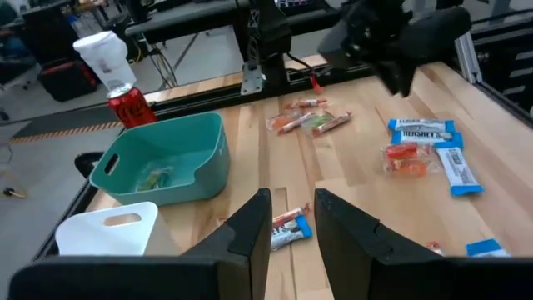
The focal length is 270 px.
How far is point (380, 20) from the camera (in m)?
0.311
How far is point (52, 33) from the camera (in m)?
3.220
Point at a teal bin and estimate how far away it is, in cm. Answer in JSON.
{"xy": [180, 142], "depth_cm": 50.7}
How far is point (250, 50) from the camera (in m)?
0.593
